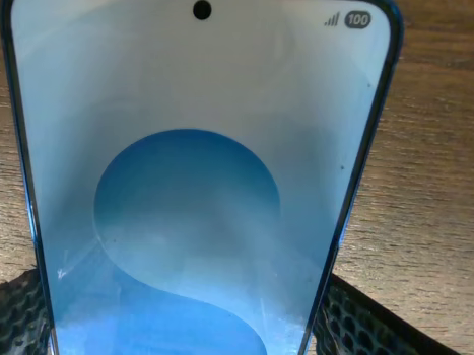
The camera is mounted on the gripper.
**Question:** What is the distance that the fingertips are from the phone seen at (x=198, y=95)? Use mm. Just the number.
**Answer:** 57

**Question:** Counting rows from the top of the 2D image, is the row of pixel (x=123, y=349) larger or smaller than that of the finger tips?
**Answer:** larger

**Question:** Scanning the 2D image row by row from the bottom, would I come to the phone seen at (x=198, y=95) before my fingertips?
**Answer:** no

